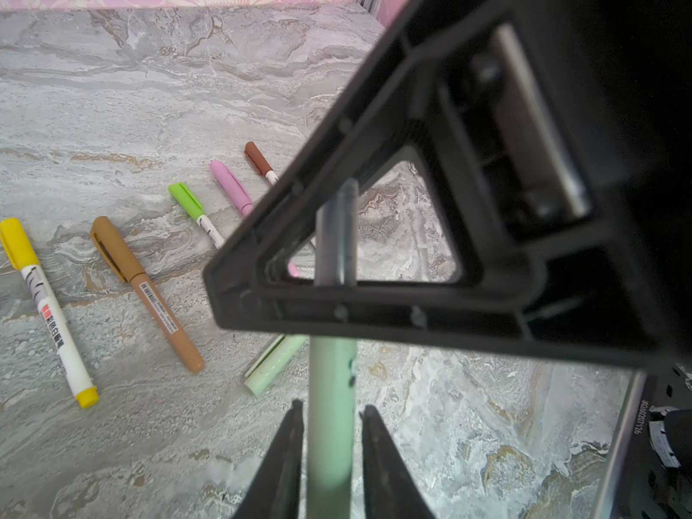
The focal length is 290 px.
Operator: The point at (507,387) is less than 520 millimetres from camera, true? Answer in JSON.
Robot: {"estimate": true}
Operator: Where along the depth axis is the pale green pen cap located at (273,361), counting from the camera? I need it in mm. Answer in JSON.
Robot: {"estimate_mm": 214}
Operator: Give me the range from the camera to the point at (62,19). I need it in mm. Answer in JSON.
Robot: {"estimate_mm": 317}
